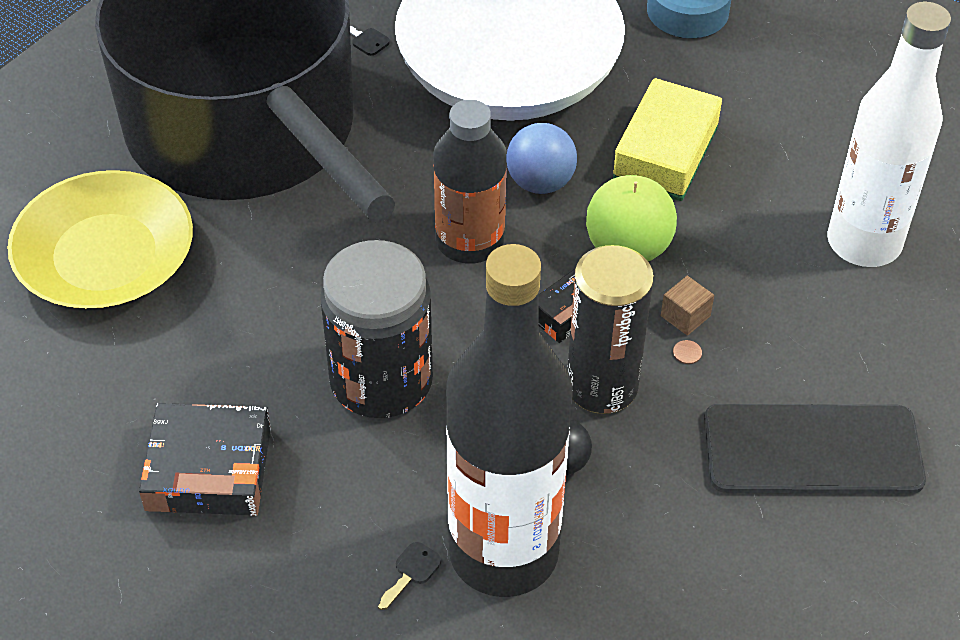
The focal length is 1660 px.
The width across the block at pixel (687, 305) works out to 0.04 m.
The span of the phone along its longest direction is 0.15 m.
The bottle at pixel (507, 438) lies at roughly 0.97 m from the camera.
